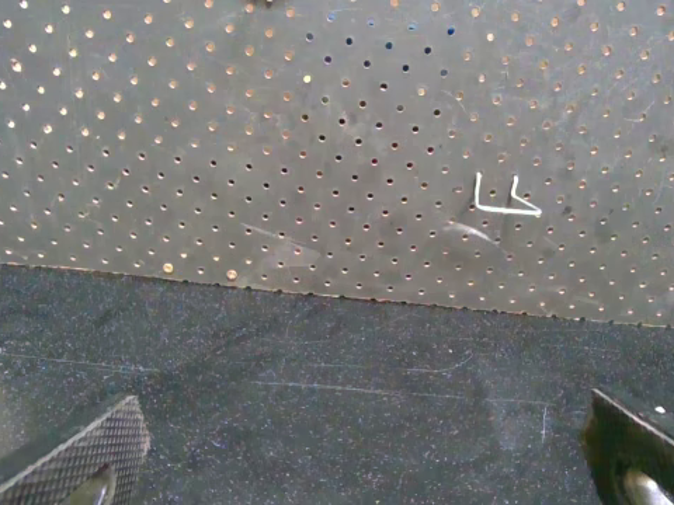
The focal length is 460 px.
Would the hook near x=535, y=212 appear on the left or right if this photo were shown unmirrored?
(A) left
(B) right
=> (B)
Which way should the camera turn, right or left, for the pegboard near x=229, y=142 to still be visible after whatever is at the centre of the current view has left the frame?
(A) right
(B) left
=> (B)
